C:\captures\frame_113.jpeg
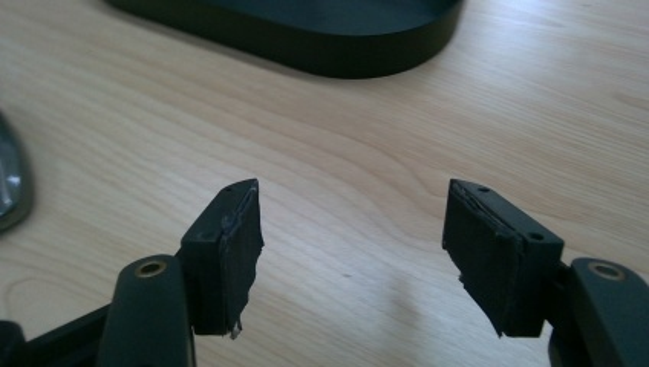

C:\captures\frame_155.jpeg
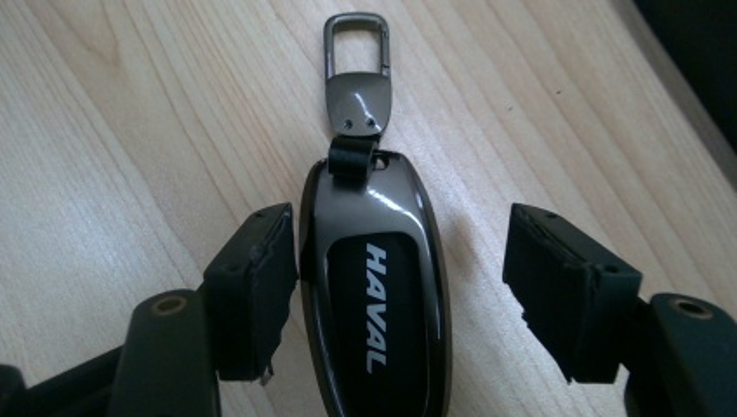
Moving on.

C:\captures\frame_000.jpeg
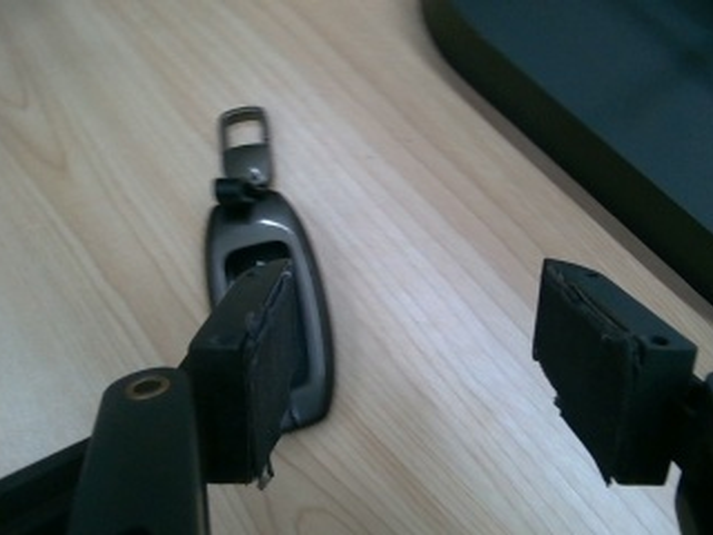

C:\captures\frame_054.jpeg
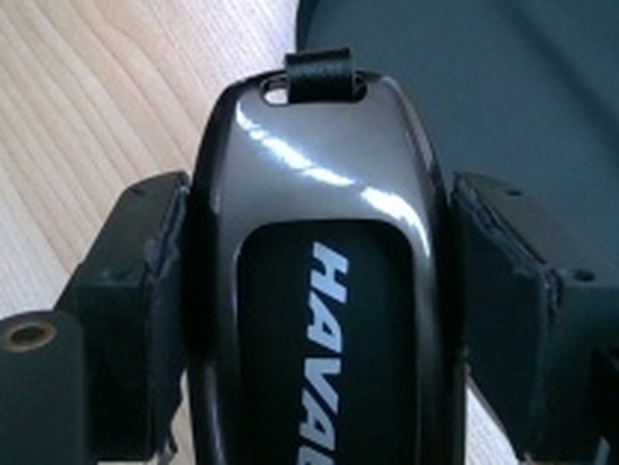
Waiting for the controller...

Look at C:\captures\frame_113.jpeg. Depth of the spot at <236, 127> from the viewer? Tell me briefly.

18.2 centimetres or so.

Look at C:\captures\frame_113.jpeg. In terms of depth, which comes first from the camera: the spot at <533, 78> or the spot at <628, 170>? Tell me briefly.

It's the spot at <628, 170>.

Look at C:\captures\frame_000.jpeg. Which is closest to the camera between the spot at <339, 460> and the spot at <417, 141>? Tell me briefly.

The spot at <339, 460>.

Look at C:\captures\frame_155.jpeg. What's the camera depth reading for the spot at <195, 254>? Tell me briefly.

I'd say 12.0 centimetres.

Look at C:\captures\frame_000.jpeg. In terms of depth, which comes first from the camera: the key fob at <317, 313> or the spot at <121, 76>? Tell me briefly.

Going with the key fob at <317, 313>.

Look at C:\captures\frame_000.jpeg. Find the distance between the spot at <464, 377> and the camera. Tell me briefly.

I'd estimate 17.8 centimetres.

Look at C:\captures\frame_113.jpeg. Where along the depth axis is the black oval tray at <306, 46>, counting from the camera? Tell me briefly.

Depth: 18.6 centimetres.

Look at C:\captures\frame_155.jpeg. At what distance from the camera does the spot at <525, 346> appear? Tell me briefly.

I'd say 12.2 centimetres.

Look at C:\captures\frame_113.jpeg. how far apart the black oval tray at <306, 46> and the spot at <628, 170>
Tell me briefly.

Just about 17.5 centimetres.

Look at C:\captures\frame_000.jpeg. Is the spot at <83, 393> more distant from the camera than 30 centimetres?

no

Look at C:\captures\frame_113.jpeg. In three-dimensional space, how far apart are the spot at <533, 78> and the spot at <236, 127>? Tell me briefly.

Approximately 17.5 centimetres.

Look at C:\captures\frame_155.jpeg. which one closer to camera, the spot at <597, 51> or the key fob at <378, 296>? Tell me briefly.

The nearer one is the key fob at <378, 296>.

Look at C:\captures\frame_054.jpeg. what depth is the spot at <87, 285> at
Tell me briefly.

It's 7.0 centimetres away.

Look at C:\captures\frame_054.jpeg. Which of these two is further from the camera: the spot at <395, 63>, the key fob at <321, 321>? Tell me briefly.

The spot at <395, 63>, by depth.

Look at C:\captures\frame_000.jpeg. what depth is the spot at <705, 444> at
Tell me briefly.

Close to 6.3 centimetres.

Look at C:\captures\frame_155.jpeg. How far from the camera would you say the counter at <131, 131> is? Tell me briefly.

It's 12.2 centimetres away.

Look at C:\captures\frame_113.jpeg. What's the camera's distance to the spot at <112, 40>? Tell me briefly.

Approximately 22.2 centimetres.

